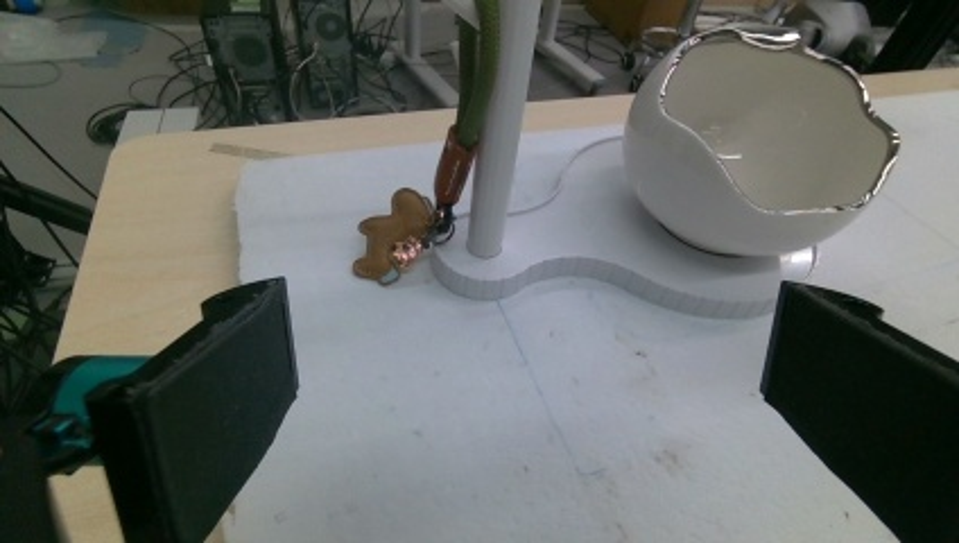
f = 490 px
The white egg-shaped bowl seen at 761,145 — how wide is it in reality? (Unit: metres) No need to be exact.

0.13 m

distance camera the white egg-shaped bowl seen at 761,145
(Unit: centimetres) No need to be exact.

32 cm

